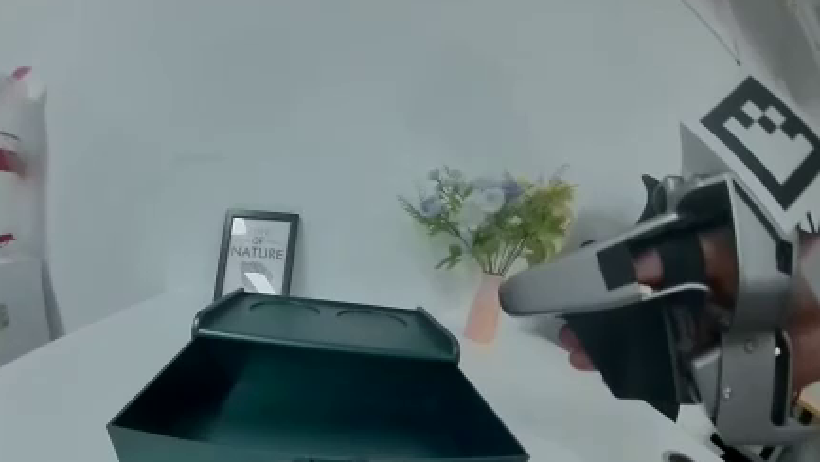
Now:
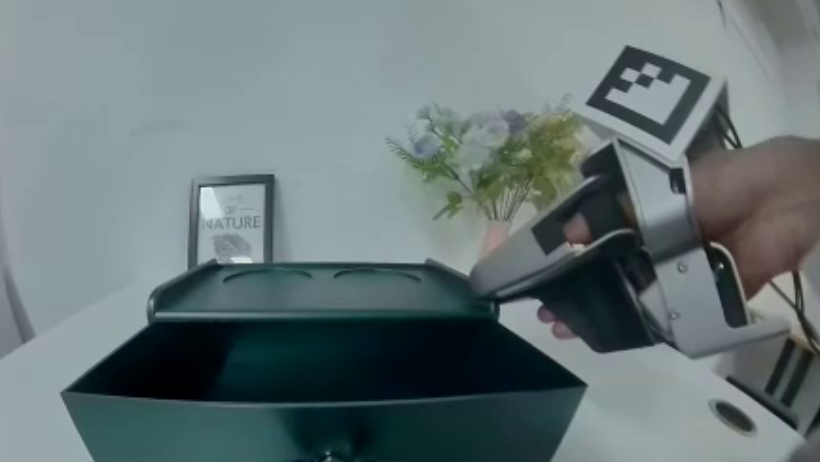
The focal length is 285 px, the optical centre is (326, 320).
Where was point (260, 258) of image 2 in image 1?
[279, 288]
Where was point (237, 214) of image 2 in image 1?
[263, 246]
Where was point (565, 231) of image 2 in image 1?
moved
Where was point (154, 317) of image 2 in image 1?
[197, 333]
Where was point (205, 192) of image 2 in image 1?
[237, 222]
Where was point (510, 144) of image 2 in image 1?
[504, 210]
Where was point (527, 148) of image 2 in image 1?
[518, 215]
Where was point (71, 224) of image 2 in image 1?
[111, 232]
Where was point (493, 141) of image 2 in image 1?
[489, 206]
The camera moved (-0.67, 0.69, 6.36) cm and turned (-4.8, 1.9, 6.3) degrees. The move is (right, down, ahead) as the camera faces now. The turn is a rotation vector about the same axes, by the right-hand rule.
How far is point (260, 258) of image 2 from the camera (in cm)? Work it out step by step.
Match in image 1: (279, 288)
Lens distortion: small
With the camera's turn undone = (279, 288) rotated by (4.8, -1.9, -6.3) degrees = (264, 269)
Disparity in y = 269 - 258 = 11 px
Pixels from centre = 269 - 320 = -51 px
Depth = (focal length * move down - pixels from centre * move ahead) / disparity = (285 * 0.69 - (-51) * 6.36) / 11 = (196.65 - (-324.36)) / 11 = 521.01 / 11 = 47.4 cm
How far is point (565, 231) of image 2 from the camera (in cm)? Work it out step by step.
Match in image 1: it moved, so can't triangulate
Depth by eye ~ 12.4 cm
